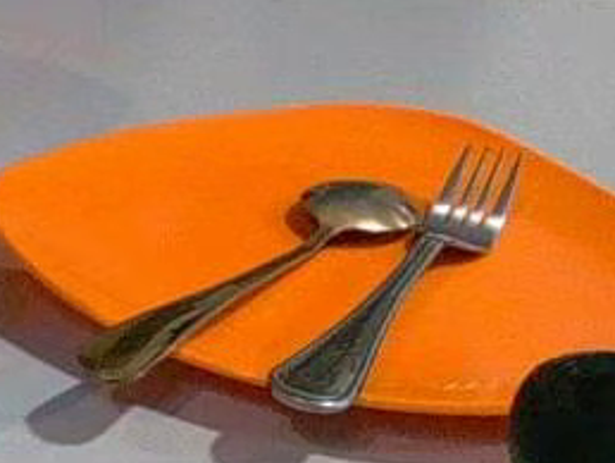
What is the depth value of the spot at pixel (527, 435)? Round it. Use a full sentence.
The picture puts the spot at pixel (527, 435) at a depth of 10cm.

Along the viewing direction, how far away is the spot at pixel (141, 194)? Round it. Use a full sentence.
Seen from the camera, the spot at pixel (141, 194) lies at a depth of 33cm.

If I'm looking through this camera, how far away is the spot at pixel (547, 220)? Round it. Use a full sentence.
Relative to the camera, the spot at pixel (547, 220) sits at a depth of 36cm.

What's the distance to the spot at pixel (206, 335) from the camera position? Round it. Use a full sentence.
The distance from the camera to the spot at pixel (206, 335) is 25cm.

